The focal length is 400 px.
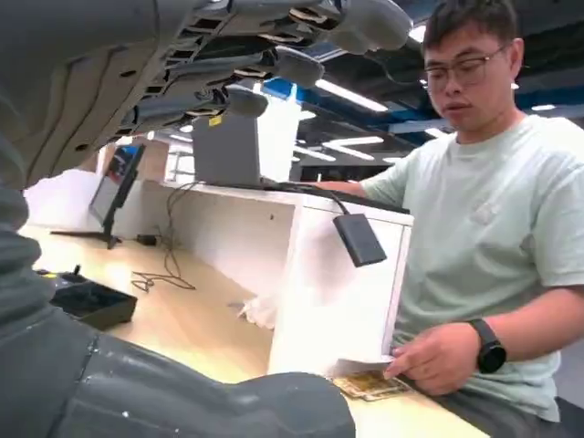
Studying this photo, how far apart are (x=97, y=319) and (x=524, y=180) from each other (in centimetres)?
71.5

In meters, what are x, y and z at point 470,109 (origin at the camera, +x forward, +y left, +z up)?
(0.687, -0.317, 0.195)

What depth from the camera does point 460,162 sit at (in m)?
0.76

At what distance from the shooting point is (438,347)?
0.54 m

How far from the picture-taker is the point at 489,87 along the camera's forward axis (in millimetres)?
661

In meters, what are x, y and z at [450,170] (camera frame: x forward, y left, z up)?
(0.778, -0.317, 0.098)

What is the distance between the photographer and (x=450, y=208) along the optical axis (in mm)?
762

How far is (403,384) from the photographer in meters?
0.57

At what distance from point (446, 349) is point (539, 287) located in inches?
10.53

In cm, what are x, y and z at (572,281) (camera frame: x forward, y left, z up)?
(58.4, -43.2, -9.6)

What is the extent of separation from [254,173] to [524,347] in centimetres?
49.9

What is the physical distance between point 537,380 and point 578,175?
386mm

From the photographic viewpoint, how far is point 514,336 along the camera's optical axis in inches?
22.03

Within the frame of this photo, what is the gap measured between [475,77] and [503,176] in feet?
0.59

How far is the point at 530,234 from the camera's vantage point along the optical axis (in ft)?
2.14

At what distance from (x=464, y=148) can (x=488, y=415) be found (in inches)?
19.45

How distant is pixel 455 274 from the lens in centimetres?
73.9

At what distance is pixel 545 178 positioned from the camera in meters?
0.64
